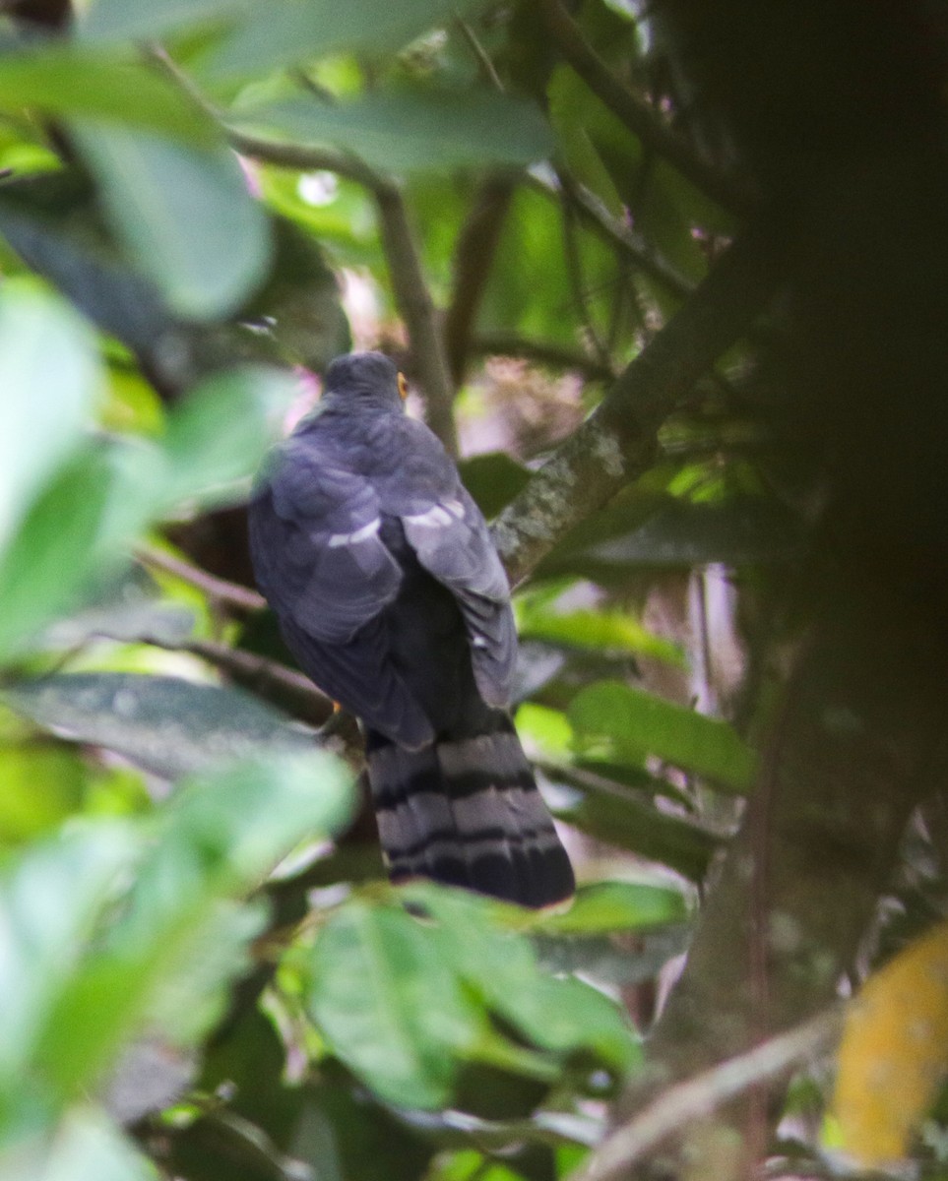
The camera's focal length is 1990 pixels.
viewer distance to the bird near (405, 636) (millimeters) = 1158
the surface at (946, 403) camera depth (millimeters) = 759
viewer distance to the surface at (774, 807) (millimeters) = 929
